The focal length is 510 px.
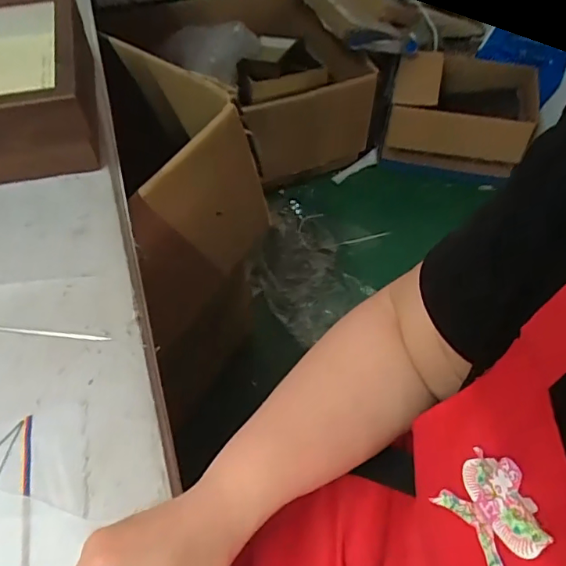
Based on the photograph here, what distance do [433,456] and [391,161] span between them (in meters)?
1.22

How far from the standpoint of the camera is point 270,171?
129.6 cm

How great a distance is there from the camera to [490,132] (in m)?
1.33

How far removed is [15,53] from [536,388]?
641mm

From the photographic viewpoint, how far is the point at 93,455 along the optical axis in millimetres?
368

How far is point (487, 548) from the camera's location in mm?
239

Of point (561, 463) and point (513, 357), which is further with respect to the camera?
point (513, 357)

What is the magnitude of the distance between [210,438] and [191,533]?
818 mm

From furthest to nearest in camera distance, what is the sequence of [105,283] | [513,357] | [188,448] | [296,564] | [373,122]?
1. [373,122]
2. [188,448]
3. [105,283]
4. [296,564]
5. [513,357]

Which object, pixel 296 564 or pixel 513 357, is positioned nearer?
pixel 513 357

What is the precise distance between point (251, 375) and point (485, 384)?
84.0 centimetres

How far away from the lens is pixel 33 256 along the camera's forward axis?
0.47 meters

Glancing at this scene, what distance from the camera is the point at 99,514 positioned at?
0.35 meters

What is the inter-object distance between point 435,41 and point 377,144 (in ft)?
0.96

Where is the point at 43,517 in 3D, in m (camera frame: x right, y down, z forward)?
(-0.162, 0.159, 0.344)

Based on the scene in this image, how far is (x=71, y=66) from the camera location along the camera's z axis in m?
0.51

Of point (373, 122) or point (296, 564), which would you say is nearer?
point (296, 564)

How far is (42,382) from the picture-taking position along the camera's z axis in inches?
15.74

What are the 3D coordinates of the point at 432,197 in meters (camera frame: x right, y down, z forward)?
(0.392, -0.224, 1.330)

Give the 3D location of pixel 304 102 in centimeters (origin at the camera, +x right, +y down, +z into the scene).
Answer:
(4.8, -40.7, 114.1)

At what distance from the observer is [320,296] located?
119.1 cm

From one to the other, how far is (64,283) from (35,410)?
114 mm

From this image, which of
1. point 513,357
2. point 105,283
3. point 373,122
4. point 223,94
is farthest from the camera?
point 373,122
